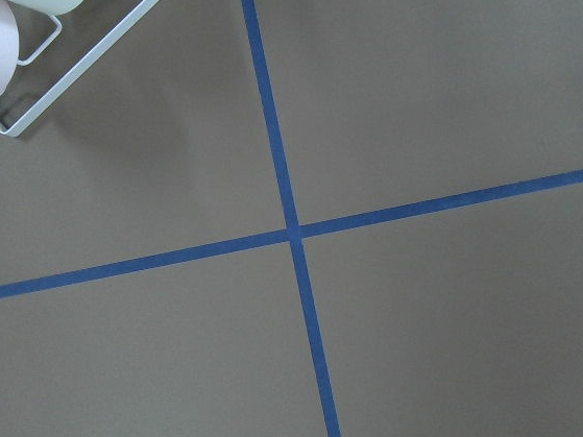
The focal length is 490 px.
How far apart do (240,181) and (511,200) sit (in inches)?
8.24

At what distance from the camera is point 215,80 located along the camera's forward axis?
37.6 centimetres

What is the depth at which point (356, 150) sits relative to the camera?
0.374 meters

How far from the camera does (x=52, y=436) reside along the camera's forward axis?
1.259ft

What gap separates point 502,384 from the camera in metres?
0.372

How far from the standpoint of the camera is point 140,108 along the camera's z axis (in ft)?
1.242

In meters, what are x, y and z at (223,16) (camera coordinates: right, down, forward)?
(-0.053, -0.157, 0.376)

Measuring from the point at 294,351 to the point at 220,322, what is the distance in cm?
6.2

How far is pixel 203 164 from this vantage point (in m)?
0.377

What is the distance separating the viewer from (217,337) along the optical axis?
1.242ft

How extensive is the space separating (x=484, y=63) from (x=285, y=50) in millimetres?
154

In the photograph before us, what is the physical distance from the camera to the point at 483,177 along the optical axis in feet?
1.216

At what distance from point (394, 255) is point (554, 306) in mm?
128

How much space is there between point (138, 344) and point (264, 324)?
0.327ft

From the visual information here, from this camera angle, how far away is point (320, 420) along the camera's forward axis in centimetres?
37.7

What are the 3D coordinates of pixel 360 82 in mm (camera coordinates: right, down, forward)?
(53, -105, 373)

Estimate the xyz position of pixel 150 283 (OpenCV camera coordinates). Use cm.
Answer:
(-10.9, 5.0, 38.0)

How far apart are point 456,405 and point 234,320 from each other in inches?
7.22
